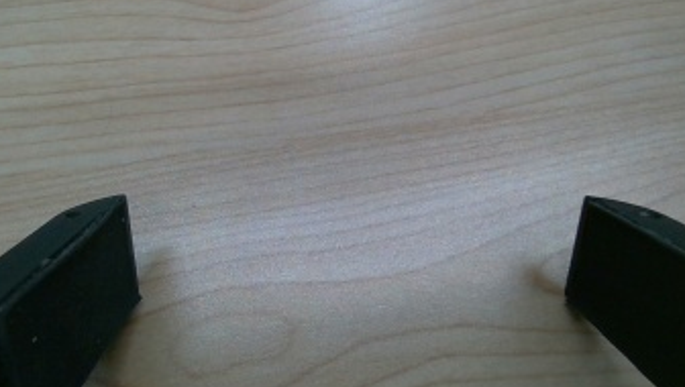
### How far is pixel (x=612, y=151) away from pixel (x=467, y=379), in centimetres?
7.0 cm

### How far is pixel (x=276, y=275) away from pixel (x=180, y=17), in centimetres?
8.4 cm

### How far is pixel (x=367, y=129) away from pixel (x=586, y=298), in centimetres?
6.1 cm

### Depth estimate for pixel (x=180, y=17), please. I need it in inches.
5.0 in

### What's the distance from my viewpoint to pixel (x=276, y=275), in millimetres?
98 mm

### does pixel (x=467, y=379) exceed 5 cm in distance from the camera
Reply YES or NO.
YES

